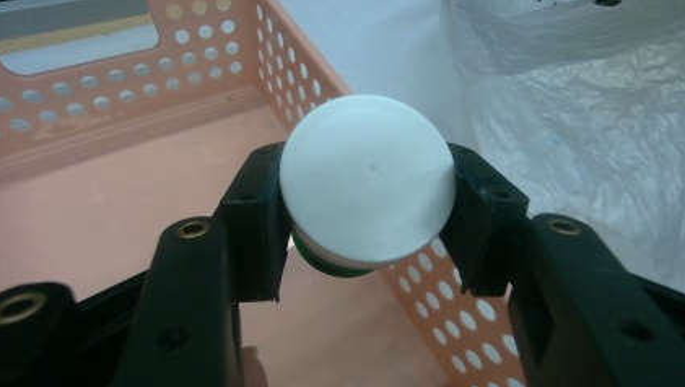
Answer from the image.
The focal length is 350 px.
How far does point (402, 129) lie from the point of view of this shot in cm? 9.6
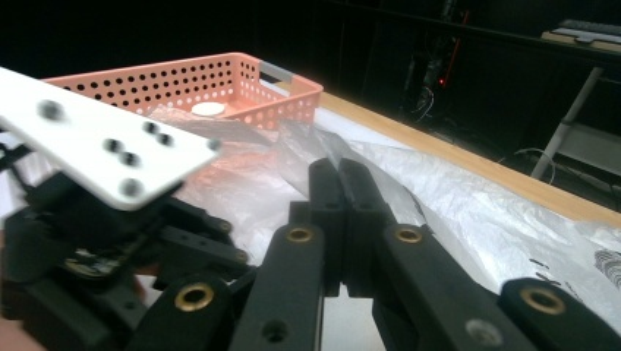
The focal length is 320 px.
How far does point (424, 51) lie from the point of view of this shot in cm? 178.6
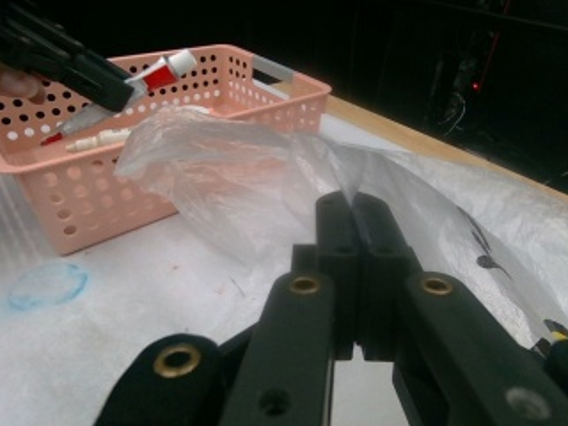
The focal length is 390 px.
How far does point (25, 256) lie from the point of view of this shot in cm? 30.6
